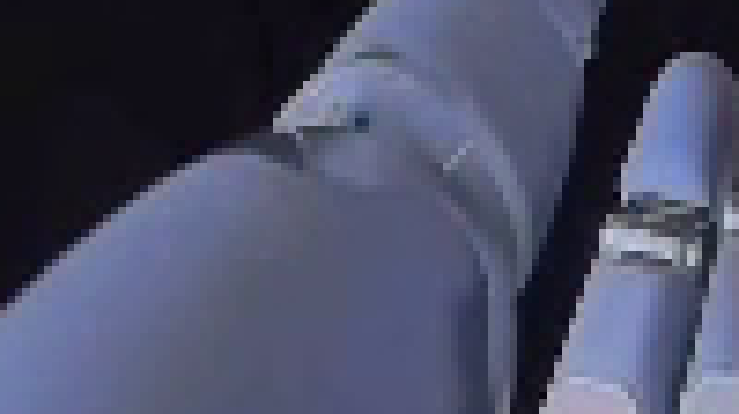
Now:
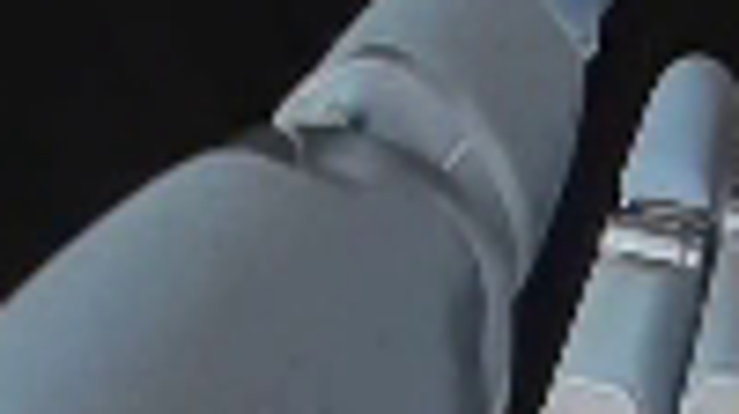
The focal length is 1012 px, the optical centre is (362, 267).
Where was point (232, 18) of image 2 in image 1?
out of view
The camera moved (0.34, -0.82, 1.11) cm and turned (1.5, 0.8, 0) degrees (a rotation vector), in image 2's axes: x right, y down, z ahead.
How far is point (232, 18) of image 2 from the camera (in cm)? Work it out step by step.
In image 1: out of view, so can't triangulate
Depth ≈ 63.5 cm
